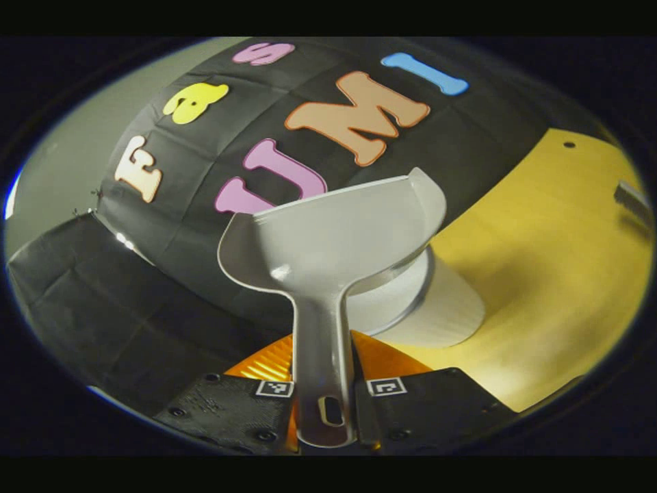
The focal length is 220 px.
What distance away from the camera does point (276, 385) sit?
0.07 meters

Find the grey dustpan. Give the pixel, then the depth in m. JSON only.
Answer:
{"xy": [334, 239], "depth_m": 0.193}

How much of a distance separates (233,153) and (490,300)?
684mm

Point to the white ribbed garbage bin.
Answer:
(430, 301)

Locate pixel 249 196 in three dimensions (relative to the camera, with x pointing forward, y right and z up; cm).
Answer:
(54.0, -20.9, 15.2)

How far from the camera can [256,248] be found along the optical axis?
20.8cm

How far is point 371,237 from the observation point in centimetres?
18.4

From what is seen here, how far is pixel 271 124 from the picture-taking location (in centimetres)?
44.5

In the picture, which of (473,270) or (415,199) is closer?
(415,199)

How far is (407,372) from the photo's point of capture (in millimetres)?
78

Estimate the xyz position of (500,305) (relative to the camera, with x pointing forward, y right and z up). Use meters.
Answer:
(0.292, 0.313, -0.120)

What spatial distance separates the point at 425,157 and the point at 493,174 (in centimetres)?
27.1

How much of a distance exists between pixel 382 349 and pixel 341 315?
30 mm

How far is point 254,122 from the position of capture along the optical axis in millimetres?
436

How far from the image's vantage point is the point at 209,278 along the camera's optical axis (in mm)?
671

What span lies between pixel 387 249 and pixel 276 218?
0.12m

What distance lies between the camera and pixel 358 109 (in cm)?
42.5

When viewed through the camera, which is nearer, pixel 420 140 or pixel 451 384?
pixel 451 384

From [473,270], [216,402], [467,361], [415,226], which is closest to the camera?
[216,402]
